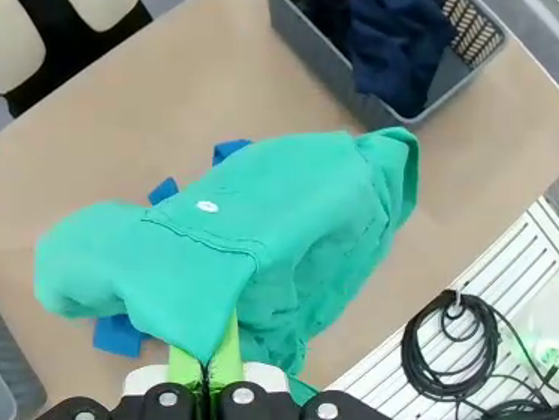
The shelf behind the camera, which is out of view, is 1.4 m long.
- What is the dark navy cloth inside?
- The dark navy cloth is in the grey basket.
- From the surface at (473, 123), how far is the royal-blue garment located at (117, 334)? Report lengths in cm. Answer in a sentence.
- The royal-blue garment located at (117, 334) lies at a distance from the surface at (473, 123) of about 59.2 centimetres.
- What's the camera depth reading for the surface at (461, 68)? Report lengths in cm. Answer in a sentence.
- From the look of it, the surface at (461, 68) is 80.0 centimetres from the camera.
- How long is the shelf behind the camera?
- The shelf behind the camera is 1.4 m long.
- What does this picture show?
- A gripper with bright green fingertips is at a piece of green fabric on a tan table, with some blue material partly under the fabric, a grey basket holding dark cloth, and a coiled black cable off to the side.
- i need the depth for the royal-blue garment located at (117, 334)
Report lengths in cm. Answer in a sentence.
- The image puts the royal-blue garment located at (117, 334) at a depth of 63.3 centimetres.
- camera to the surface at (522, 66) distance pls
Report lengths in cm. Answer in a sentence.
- The estimated depth of the surface at (522, 66) from the camera is 81.4 centimetres.
